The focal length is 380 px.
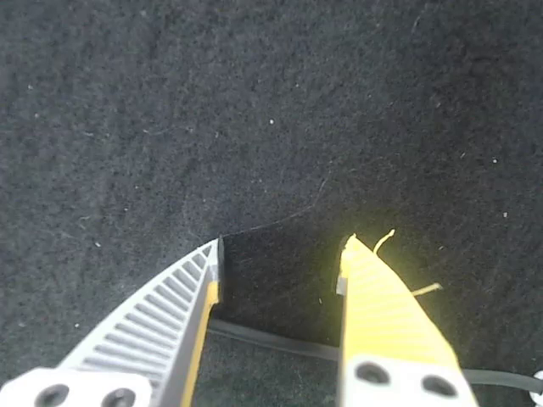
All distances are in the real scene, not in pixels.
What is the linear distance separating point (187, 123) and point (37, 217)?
52mm

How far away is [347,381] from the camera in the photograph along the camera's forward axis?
0.070m

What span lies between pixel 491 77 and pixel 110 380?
12.9 centimetres

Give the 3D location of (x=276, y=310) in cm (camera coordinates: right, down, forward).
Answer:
(0.5, 3.6, 12.5)

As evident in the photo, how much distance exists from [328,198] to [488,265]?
0.059m

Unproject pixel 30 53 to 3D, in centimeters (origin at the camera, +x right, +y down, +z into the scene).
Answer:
(-6.4, -4.0, 10.8)

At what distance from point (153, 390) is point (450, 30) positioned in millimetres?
122

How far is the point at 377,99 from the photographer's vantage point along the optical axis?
11.6cm

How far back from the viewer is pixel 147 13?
10.8cm

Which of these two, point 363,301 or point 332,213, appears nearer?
point 363,301

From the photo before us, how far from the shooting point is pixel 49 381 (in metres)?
0.069

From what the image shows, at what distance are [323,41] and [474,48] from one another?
0.046m

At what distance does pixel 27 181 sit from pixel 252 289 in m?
0.074

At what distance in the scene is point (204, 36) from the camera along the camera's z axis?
11.0cm

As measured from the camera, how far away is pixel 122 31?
109 millimetres

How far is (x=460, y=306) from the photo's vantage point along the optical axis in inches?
5.11

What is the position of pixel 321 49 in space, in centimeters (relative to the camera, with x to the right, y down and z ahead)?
(1.8, -4.3, 11.3)

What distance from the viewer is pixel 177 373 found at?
8.0 centimetres

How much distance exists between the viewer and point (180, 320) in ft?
0.294

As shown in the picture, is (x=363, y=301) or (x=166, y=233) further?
(x=166, y=233)
